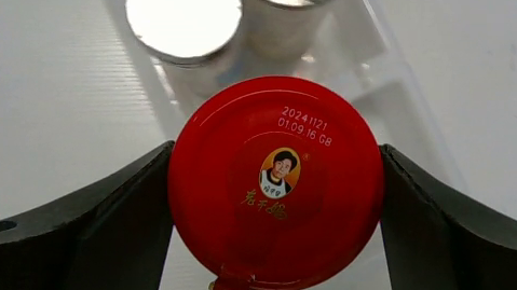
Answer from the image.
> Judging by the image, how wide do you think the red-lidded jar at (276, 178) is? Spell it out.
Six centimetres
